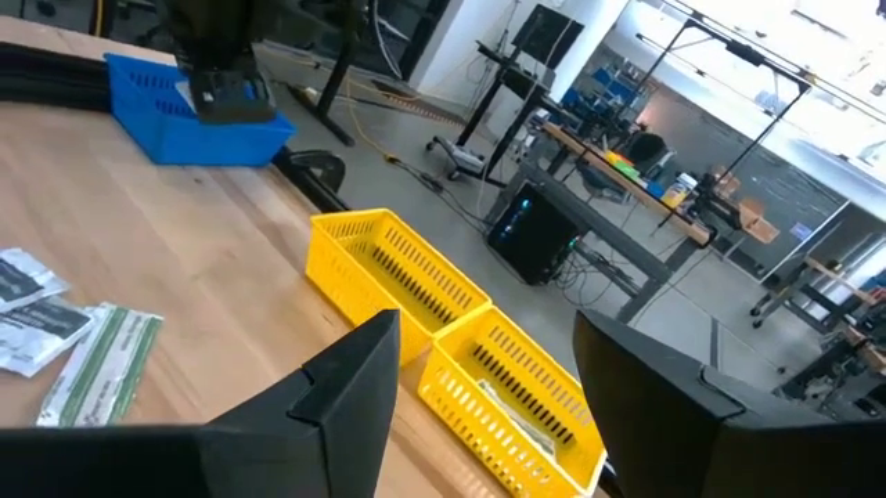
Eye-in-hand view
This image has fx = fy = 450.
The green-white strip packet at (90, 394), relative to the gripper: left side or right side?
left
Lateral offset, tool tip to the blue bin at (176, 140)? Round it.
left by 27 cm
In the direction the fingers point, how far is the small white packet at (29, 281) ahead of the jaws? Round it.
15 cm
Need the left-right offset of the small white packet at (29, 281) wrt the fingertips. Round it.
left by 27 cm
Please estimate how far the green-white strip packet at (90, 394) lies ahead of the gripper tips along its pointing axis. Round it.
10 cm
